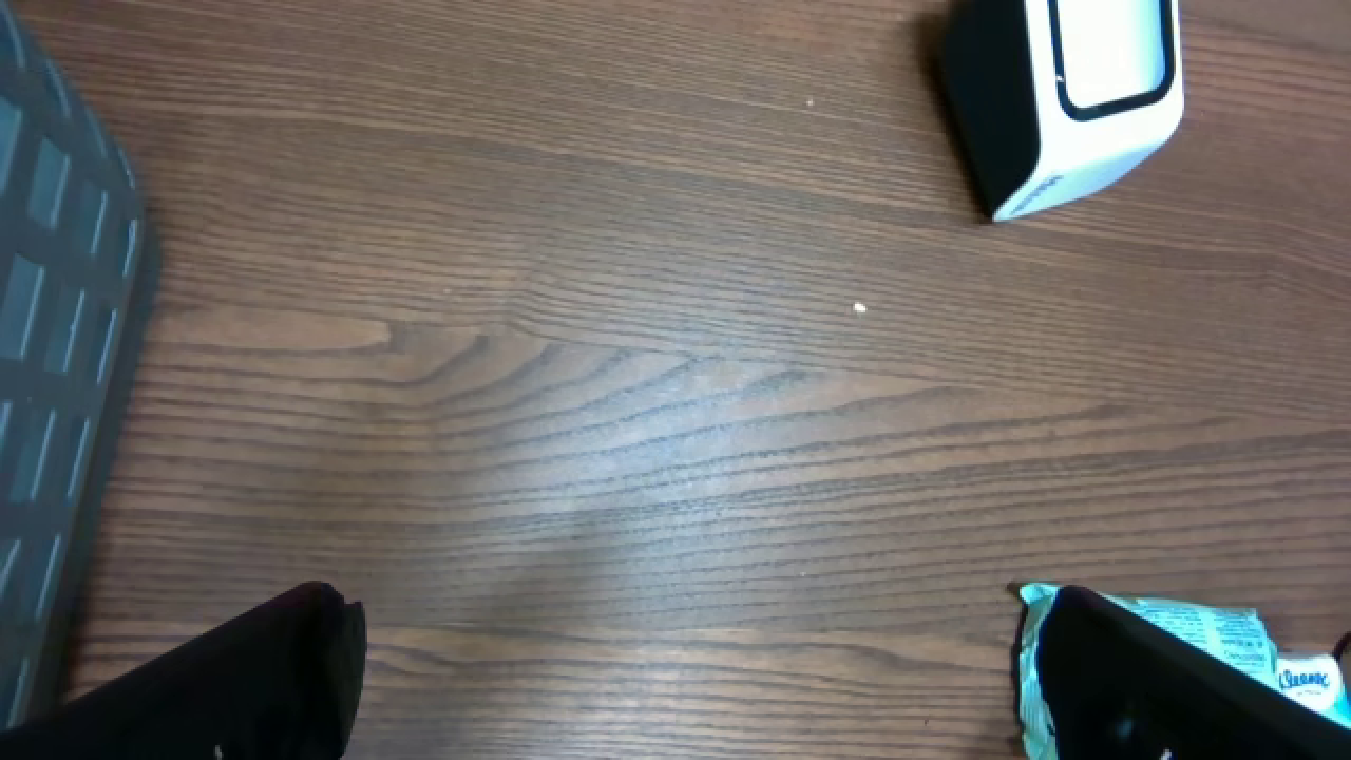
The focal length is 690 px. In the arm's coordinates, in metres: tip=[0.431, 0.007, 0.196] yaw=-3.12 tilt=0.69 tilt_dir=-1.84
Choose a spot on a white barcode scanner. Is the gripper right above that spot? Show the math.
White barcode scanner: pixel (1062, 66)
Going straight down, the gripper lands at: (563, 552)
Offset right in the picture ≈ 0.206 m
Offset up in the picture ≈ 0.214 m
Picture right, in the arm's axes = (cos(yaw), sin(yaw)) = (cos(-3.12), sin(-3.12)) = (-1.000, -0.022)
Picture up, in the arm's axes = (-sin(yaw), cos(yaw)) = (0.022, -1.000)
Move = offset right · picture right + offset up · picture up = 0.206 · (-1.000, -0.022) + 0.214 · (0.022, -1.000) = (-0.201, -0.219) m
Target = tip + move = (0.431, 0.007) + (-0.201, -0.219) = (0.230, -0.212) m
Distance to move = √((-0.201)² + (-0.219)²) = 0.297 m
Lined up (within 0.02 m)? 0.297 ≥ 0.02, so no
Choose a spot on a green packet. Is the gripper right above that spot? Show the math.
Green packet: pixel (1227, 632)
Going straight down, the gripper lands at: (563, 552)
Offset right in the picture ≈ 0.310 m
Offset up in the picture ≈ -0.037 m
Picture right, in the arm's axes = (cos(yaw), sin(yaw)) = (cos(-3.12), sin(-3.12)) = (-1.000, -0.022)
Picture up, in the arm's axes = (-sin(yaw), cos(yaw)) = (0.022, -1.000)
Move = offset right · picture right + offset up · picture up = 0.310 · (-1.000, -0.022) + (-0.037) · (0.022, -1.000) = (-0.311, 0.030) m
Target = tip + move = (0.431, 0.007) + (-0.311, 0.030) = (0.120, 0.037) m
Distance to move = √((-0.311)² + 0.030²) = 0.312 m
Lined up (within 0.02 m)? 0.312 ≥ 0.02, so no
